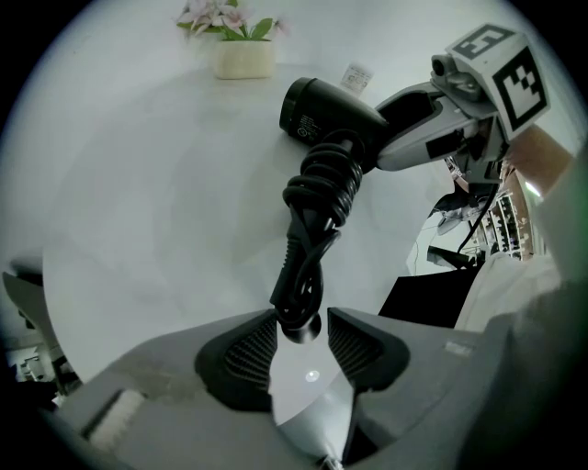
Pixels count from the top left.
Query: Tell me which of the surface at (393, 141) and the surface at (200, 128) is more distant from the lens. Format: JSON
Result: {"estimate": "surface at (200, 128)"}
Query: Could you estimate how far the surface at (394, 144) is from the camera in metres? Roughly is fine. Format: JSON
Result: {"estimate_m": 0.09}
Query: What's the distance to the surface at (277, 143) from the camera position in metres? Roughly is fine. Format: JSON
Result: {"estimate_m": 0.16}
Query: How far is the surface at (239, 131) from me, looking through this camera in metres? Roughly is fine. Format: JSON
Result: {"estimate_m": 0.15}
Query: I'd like to know the distance between the surface at (394, 144) and the surface at (239, 131). [metres] Roughly is fine. Format: JSON
Result: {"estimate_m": 0.18}
